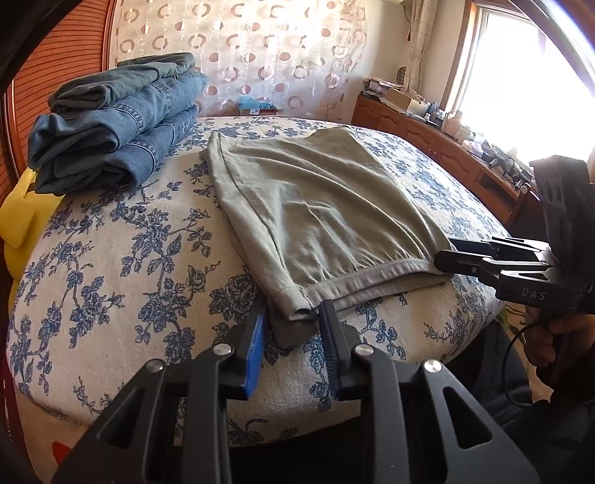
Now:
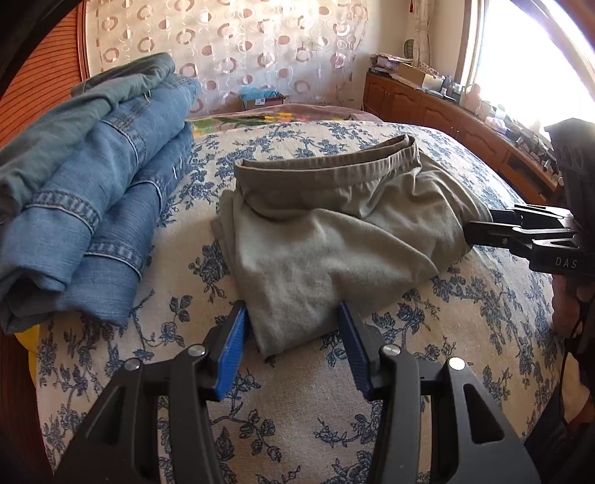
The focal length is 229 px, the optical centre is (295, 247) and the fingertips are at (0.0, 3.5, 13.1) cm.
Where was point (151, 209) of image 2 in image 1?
[168, 138]
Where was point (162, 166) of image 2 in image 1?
[178, 121]
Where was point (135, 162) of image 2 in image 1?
[165, 111]
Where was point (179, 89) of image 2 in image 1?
[195, 78]
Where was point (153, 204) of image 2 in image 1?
[170, 136]
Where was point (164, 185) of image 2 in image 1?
[177, 131]
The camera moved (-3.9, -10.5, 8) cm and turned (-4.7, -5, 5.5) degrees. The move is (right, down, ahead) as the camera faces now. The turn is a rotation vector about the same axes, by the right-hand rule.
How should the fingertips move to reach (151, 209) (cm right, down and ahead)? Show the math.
Match in image 1: (168, 138)
Lens distortion: too large to triangulate
Depth ~ 14.0 cm
Right of the camera ~ -10.4 cm
Down from the camera ~ -2.7 cm
From the fingertips = (right, down, depth) - fingertips = (-10.4, -2.7, 14.0) - (0.0, 3.5, 13.1) = (-10.4, -6.2, 0.9) cm
Would the fingertips close on that exact spot? no
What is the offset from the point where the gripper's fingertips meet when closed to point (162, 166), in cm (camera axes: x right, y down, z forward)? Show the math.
Match in image 1: (178, 121)
Lens distortion: too large to triangulate
Depth ~ 16.2 cm
Right of the camera ~ -11.3 cm
Down from the camera ~ -6.8 cm
From the fingertips = (right, down, depth) - fingertips = (-11.3, -6.8, 16.2) - (0.0, 3.5, 13.1) = (-11.3, -10.3, 3.1) cm
Would the fingertips close on that exact spot? no
